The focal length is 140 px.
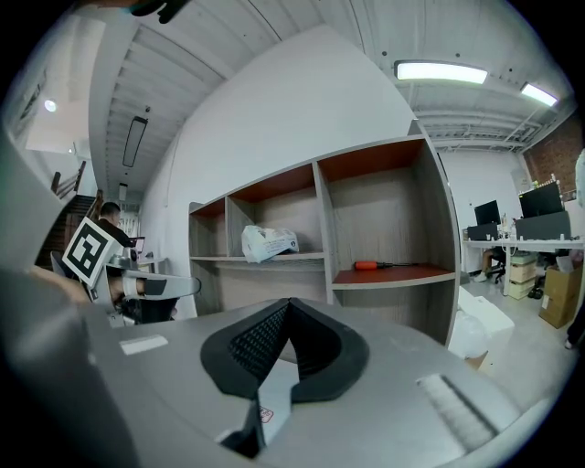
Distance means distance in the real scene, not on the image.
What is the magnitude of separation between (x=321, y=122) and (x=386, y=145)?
32.0 cm

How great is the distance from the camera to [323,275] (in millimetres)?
400

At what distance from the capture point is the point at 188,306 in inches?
31.65

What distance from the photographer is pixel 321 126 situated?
0.43 m

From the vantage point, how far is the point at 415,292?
0.28 metres

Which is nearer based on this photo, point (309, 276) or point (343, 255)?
point (343, 255)

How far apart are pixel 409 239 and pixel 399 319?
225 mm

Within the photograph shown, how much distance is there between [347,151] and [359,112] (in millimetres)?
291

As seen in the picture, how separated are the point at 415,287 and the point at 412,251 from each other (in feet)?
0.32

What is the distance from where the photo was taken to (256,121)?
591mm

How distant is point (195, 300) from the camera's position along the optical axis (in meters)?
0.53

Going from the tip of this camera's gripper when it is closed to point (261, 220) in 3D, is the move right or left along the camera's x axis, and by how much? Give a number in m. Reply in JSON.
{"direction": "left", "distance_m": 0.108}

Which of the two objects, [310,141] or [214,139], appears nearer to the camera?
[310,141]

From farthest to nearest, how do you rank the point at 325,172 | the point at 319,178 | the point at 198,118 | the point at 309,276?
the point at 198,118
the point at 309,276
the point at 325,172
the point at 319,178

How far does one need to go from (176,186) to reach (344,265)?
4.974 feet

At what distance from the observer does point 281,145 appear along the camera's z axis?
0.51 m

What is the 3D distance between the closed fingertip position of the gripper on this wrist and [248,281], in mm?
491

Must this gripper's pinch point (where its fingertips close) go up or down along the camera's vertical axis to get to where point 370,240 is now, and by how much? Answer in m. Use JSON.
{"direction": "up", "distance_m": 0.030}

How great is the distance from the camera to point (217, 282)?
63.5 cm

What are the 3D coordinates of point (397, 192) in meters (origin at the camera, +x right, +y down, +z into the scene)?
(0.284, -0.108, 0.312)

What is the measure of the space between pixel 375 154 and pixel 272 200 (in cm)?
35.7

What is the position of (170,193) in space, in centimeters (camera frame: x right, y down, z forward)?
(-128.4, -41.3, 115.5)

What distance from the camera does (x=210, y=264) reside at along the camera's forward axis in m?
0.63

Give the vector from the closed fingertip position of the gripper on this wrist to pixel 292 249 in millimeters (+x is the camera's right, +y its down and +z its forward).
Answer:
(7, -9, 251)

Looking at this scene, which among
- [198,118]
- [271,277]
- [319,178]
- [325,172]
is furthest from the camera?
[198,118]

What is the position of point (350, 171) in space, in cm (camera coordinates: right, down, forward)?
(15.7, -16.3, 33.6)

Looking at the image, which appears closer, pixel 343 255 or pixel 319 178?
pixel 319 178
